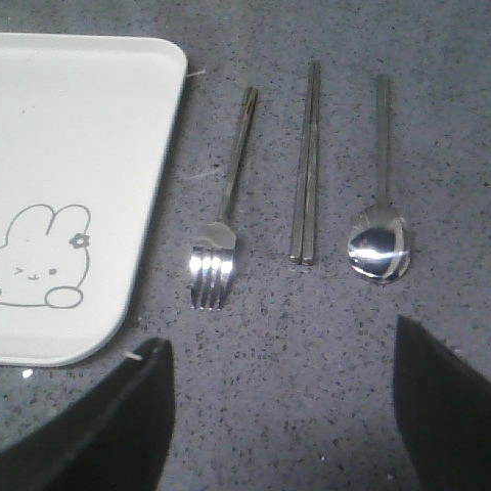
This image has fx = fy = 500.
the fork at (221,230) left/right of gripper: left
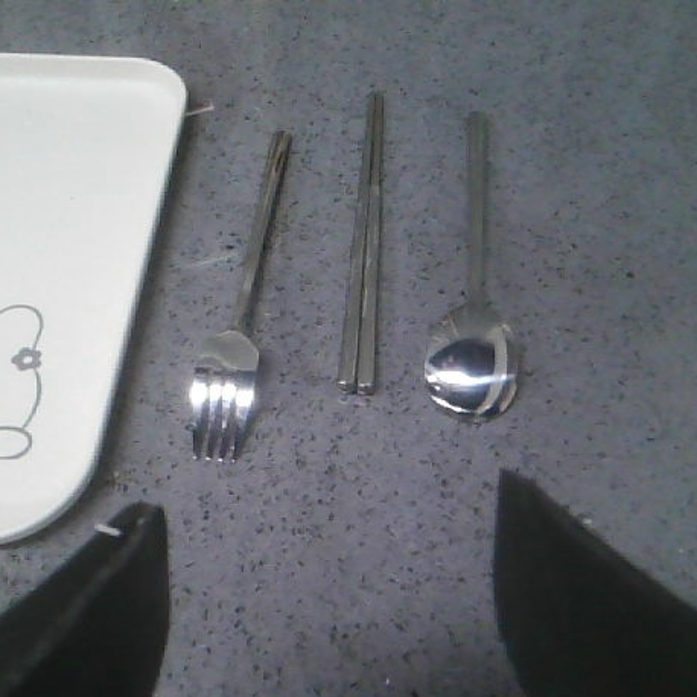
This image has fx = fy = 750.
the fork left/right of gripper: left
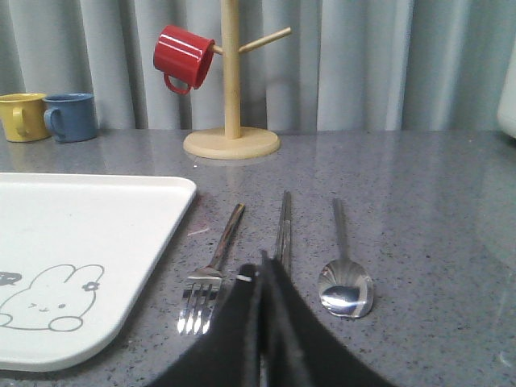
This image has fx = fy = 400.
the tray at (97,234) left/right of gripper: left
